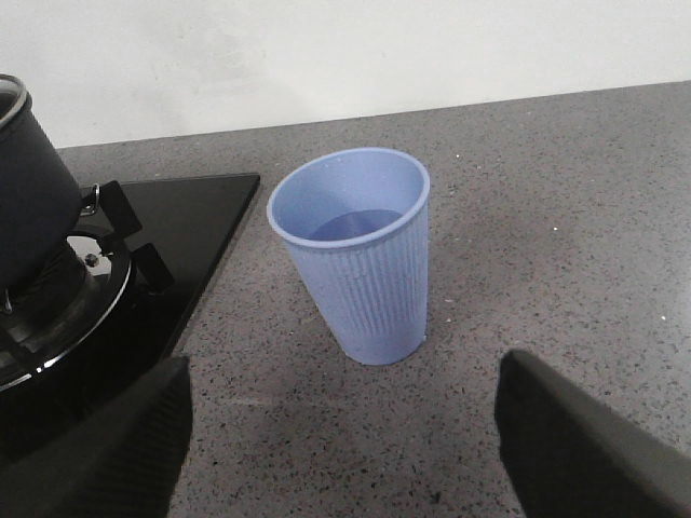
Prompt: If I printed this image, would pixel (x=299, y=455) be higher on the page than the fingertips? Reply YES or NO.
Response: NO

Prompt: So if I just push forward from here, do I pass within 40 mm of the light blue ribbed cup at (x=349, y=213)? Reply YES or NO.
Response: YES

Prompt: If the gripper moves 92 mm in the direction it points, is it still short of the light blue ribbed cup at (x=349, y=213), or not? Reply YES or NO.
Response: YES

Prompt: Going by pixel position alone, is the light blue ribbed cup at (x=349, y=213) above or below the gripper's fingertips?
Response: above

